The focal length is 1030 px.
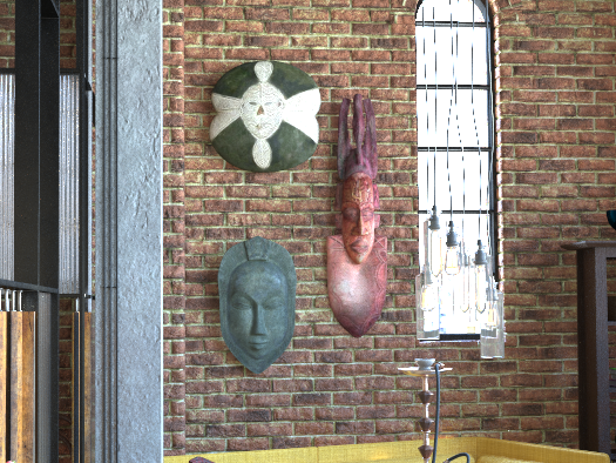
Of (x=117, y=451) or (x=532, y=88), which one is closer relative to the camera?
(x=117, y=451)

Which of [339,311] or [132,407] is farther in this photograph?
[339,311]

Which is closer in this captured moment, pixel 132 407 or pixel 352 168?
pixel 132 407

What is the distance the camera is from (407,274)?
4938 millimetres

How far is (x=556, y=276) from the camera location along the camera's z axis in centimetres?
502

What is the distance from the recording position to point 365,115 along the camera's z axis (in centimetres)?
498

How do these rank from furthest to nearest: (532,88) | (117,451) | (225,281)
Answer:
(532,88)
(225,281)
(117,451)

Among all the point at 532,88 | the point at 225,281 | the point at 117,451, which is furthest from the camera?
the point at 532,88

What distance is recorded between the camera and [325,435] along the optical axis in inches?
191

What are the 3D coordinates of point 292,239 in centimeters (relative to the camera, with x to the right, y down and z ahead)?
(-7, 4, 490)

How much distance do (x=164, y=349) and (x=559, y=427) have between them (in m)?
1.95

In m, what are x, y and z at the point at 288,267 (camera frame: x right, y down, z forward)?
(-0.09, 0.17, 4.80)

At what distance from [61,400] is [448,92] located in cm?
238

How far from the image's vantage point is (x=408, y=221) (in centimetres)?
496

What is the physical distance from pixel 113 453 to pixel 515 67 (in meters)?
2.87

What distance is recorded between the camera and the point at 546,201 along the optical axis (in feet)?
16.5

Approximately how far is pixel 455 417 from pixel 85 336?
2.26 meters

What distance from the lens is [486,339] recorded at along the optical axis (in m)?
3.40

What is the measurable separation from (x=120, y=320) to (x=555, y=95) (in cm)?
273

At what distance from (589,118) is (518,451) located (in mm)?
1669

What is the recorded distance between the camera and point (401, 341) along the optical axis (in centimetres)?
491

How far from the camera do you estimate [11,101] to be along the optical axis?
3057 millimetres

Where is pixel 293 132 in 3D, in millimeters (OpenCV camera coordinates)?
(-66, -459, 4806)
